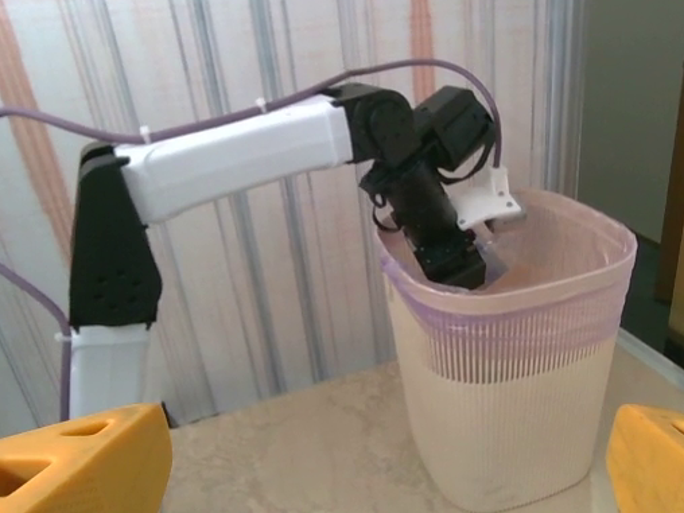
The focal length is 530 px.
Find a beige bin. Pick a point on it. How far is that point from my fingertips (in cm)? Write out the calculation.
Where the fingertips would meet: at (388, 429), depth ~ 9.4 cm
Beige bin: at (505, 361), depth ~ 49.6 cm
Ahead = object depth - fingertip depth = 49.6 - 9.4 = 40.2 cm
Right of the fingertips ~ 11.3 cm
Down from the fingertips ~ 8.2 cm
Straight-line distance = sqrt(ahead**2 + right**2 + down**2) = sqrt(40.2**2 + 11.3**2 + 8.2**2) = 42.6 cm
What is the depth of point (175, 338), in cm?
79.9
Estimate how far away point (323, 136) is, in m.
0.416
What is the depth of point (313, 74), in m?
0.736
